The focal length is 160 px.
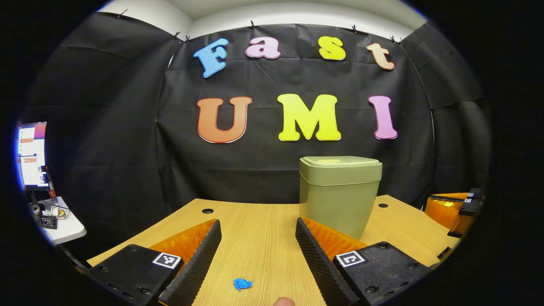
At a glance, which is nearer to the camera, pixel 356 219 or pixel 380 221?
pixel 356 219

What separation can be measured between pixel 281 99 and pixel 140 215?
1.04 metres

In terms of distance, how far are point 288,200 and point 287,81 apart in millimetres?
720

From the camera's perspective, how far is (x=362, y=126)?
2.556 feet

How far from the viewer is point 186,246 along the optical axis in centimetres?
8.2

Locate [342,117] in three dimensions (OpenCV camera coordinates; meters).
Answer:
(0.394, -0.224, 0.803)

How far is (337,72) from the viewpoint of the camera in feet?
2.61

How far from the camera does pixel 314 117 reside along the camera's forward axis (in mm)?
808

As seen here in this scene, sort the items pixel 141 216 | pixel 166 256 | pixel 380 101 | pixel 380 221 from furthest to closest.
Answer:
1. pixel 380 101
2. pixel 141 216
3. pixel 380 221
4. pixel 166 256

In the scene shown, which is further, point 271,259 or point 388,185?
point 388,185

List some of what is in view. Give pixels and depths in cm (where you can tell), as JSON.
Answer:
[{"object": "green garbage bin", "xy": [340, 196], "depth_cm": 29.2}, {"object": "monitor", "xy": [32, 154]}, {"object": "wooden desktop", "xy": [253, 231], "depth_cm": 45.4}, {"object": "small blue crumpled paper", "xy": [242, 284]}]

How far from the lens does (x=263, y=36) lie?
0.78 meters

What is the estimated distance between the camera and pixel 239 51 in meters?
0.78

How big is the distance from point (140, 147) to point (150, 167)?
0.14 m

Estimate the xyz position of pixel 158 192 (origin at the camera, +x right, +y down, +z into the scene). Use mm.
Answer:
(-632, 248, 702)

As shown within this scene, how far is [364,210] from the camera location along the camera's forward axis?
0.29 metres

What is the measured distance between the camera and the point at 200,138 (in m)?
0.77

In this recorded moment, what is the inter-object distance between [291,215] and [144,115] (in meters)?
0.91
